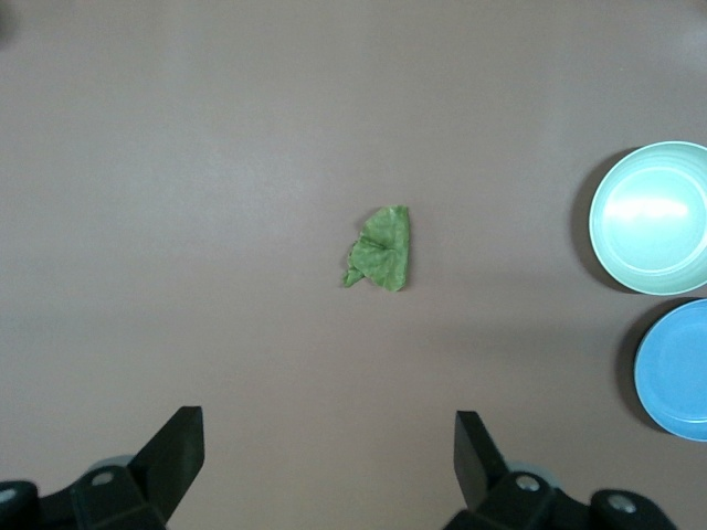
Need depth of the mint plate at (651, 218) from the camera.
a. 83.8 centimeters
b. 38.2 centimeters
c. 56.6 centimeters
c. 56.6 centimeters
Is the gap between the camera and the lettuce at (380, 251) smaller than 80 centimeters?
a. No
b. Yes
b. Yes
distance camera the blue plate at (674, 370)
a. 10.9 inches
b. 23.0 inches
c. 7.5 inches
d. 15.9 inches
b. 23.0 inches
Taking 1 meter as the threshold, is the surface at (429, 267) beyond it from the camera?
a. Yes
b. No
b. No
